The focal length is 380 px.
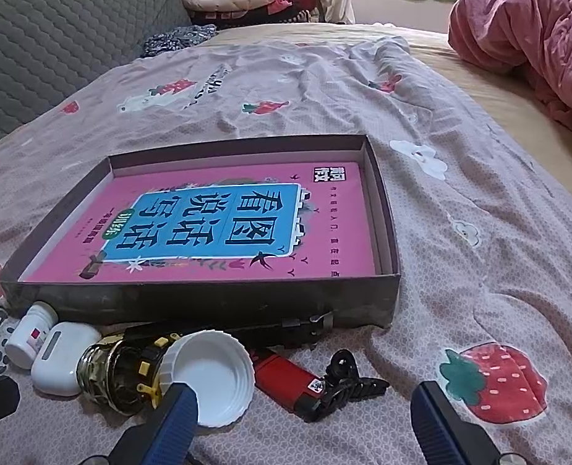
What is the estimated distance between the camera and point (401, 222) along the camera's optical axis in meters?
0.295

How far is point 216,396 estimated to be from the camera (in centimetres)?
18.4

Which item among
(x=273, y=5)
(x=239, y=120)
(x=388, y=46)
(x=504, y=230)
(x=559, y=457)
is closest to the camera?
(x=559, y=457)

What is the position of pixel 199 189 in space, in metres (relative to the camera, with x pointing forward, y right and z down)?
(0.377, -0.087, -0.045)

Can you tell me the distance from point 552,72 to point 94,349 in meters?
0.847

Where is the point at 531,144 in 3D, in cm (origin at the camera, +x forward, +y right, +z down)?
(49.0, 37.3, -15.1)

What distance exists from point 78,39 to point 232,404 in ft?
4.029

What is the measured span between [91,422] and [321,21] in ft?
8.728

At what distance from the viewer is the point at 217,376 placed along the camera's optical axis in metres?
0.191

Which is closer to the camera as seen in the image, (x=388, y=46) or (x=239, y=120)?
(x=239, y=120)

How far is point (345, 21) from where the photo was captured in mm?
2272

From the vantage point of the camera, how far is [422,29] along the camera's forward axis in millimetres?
2510

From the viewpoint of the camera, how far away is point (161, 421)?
3.46 inches

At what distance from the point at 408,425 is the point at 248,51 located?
95.8cm

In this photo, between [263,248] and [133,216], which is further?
[133,216]

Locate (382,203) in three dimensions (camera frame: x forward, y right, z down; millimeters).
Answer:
(283, 73, -23)

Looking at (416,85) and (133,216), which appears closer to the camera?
(133,216)

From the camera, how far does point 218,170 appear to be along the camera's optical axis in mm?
410

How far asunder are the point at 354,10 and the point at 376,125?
2.608 metres

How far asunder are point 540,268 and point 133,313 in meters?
0.309

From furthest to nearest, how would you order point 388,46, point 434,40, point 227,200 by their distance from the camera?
point 434,40, point 388,46, point 227,200

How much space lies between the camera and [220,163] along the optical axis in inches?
16.35

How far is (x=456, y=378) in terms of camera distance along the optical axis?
0.182m
